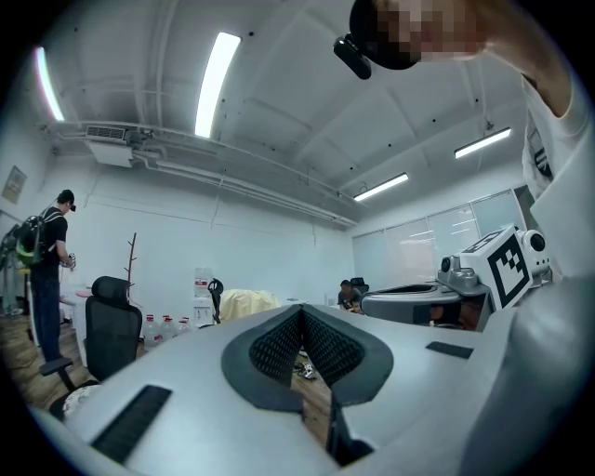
Nearer to camera: the surface at (225, 265), or the surface at (244, 176)?
surface at (225, 265)
Measure how far the surface at (257, 219) and the surface at (350, 189) are from each other. Report lengths in m.
2.69
Depth estimate for the surface at (354, 263), please. Report lengths in m.
3.96
In this picture, how far from the camera is the surface at (342, 255) (m)?
4.07
How far apart, point to point, are the surface at (342, 255) and the surface at (225, 265) (m)?
3.16
Please tell me the depth of the surface at (257, 219) as seen from the camera. Report lengths in m.
2.83
What's the distance to the surface at (396, 277) from the camera position (m)?
2.92
What's the z-distance of the surface at (350, 189) from the camera (m)?
3.75
